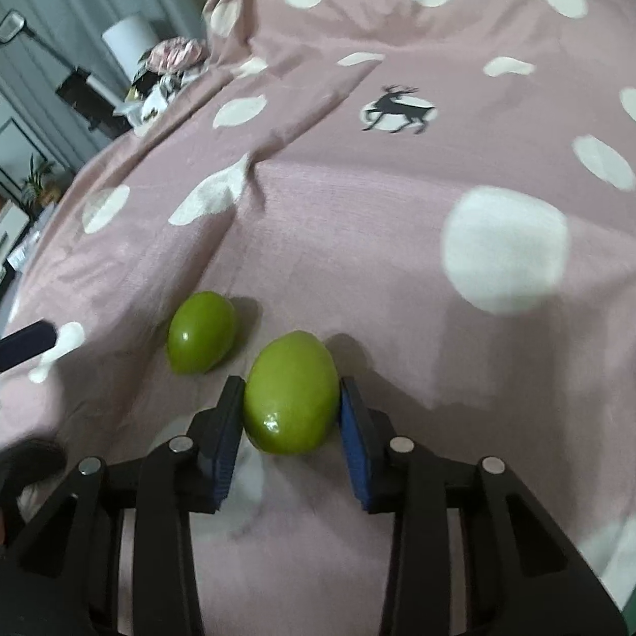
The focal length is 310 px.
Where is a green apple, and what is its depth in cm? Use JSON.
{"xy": [293, 384], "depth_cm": 10.3}
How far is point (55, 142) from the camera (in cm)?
141.1
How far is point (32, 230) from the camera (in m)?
0.72
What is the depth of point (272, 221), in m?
0.20
